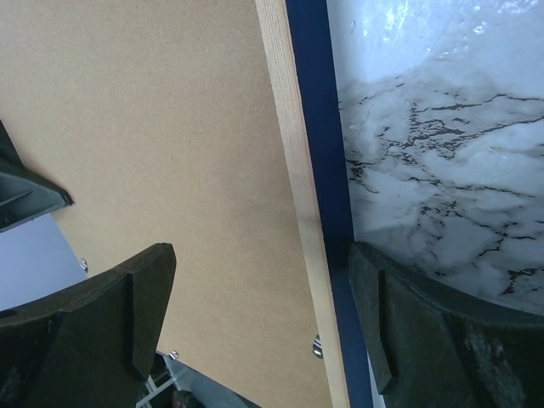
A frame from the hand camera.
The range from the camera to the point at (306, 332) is 0.190 m.
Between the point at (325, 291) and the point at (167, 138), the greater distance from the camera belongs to the point at (167, 138).
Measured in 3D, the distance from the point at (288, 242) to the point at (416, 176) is 0.072 m.
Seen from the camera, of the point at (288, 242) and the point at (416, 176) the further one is the point at (288, 242).
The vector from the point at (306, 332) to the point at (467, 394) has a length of 0.134 m.
